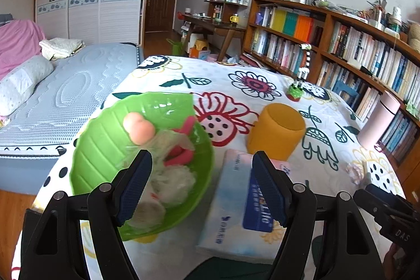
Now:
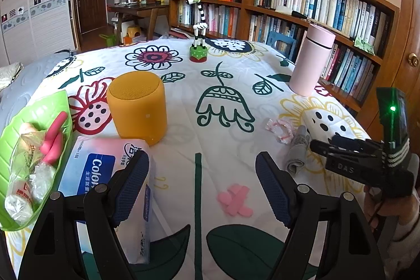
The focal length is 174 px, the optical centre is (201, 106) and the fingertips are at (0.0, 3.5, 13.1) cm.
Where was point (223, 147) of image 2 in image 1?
[321, 179]
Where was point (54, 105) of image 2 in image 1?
[172, 105]
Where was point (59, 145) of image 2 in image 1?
[192, 150]
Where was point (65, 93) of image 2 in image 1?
[189, 97]
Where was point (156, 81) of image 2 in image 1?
[301, 119]
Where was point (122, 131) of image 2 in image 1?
[271, 153]
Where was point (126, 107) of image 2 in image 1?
[285, 134]
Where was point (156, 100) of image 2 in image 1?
[301, 135]
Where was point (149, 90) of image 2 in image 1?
[301, 126]
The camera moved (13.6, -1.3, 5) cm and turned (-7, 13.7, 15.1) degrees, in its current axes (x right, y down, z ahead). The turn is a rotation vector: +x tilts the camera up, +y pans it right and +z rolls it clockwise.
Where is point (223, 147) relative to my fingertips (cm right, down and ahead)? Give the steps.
Match in image 1: (321, 179)
Lens distortion: too large to triangulate
Depth ≈ 22.8 cm
Right of the camera ≈ 3.0 cm
Down from the camera ≈ 5.6 cm
From the fingertips = (right, down, depth) - fingertips = (3.0, 5.6, 22.8) - (0.0, 3.5, 13.1) = (3.0, 2.1, 9.7) cm
If I closed now, would that point be between the fingertips? no
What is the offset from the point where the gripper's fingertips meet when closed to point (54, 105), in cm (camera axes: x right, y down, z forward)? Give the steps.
Match in image 1: (172, 105)
Lens distortion: too large to triangulate
Depth ≈ 21.4 cm
Right of the camera ≈ -24.6 cm
Down from the camera ≈ -0.1 cm
From the fingertips = (right, down, depth) - fingertips = (-24.6, -0.1, 21.4) - (0.0, 3.5, 13.1) = (-24.6, -3.6, 8.3) cm
If I closed now, would that point be between the fingertips? no
